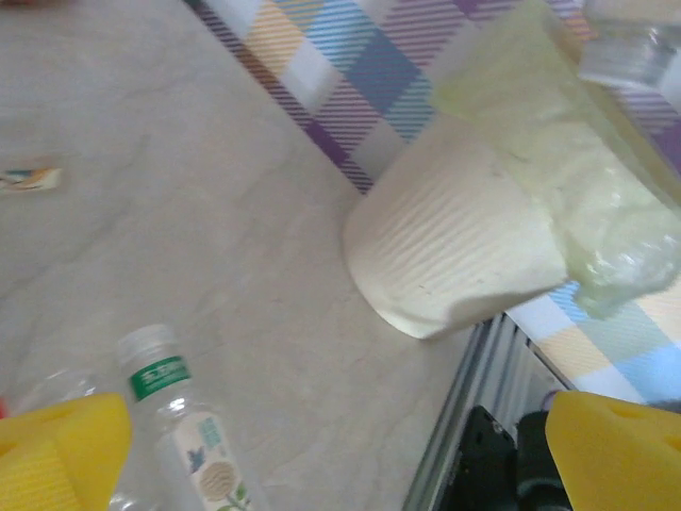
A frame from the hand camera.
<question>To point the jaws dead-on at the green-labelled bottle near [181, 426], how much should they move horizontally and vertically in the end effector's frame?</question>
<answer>Left by 10 cm; down by 14 cm</answer>
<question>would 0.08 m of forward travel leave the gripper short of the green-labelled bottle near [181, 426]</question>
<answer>Yes</answer>
